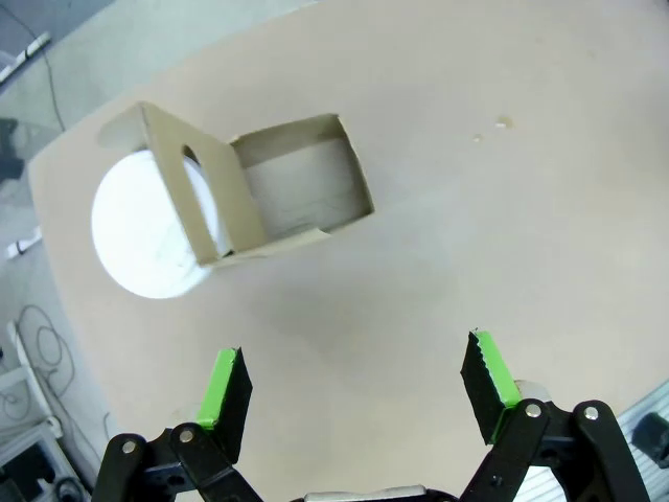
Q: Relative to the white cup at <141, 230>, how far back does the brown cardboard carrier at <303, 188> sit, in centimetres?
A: 17.6 centimeters behind.
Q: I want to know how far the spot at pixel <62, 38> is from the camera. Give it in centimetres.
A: I'd say 133.1 centimeters.
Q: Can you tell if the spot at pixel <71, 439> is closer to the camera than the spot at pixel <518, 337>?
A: no
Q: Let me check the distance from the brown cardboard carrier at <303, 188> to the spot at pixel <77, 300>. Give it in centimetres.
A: That's roughly 31.8 centimeters.
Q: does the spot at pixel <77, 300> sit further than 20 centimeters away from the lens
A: yes
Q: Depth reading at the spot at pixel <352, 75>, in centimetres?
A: About 36.4 centimeters from the camera.
